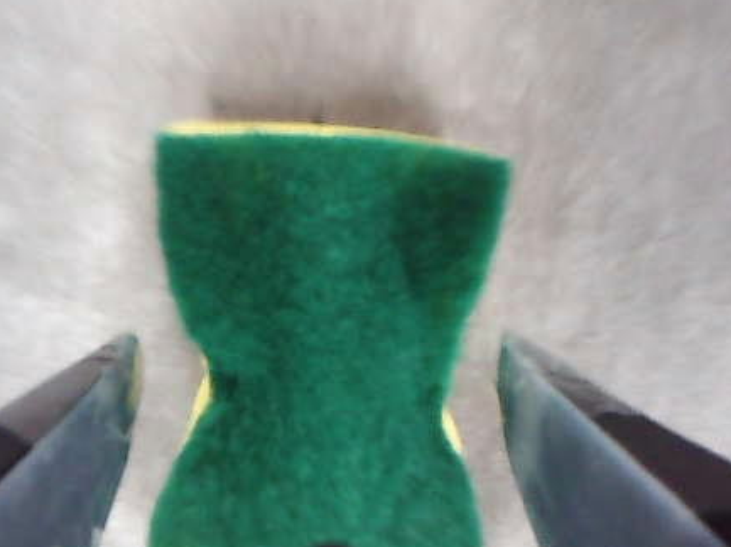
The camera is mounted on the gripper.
**Along the direction of approach, how far does the sponge lie ahead of the tips? Tell me briefly.**
About 11 mm along the axis.

**Using the camera on my hand, how far up or down is the sponge from where I point? Answer in a sentence.**
Offset is 15 mm up.

